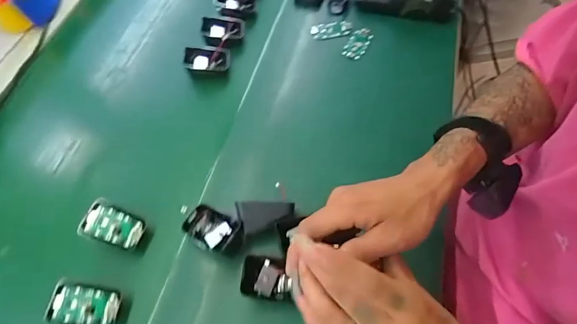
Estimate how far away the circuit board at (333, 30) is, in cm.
61.6
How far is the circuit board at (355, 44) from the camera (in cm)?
59.9
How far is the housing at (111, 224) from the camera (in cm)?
44.6
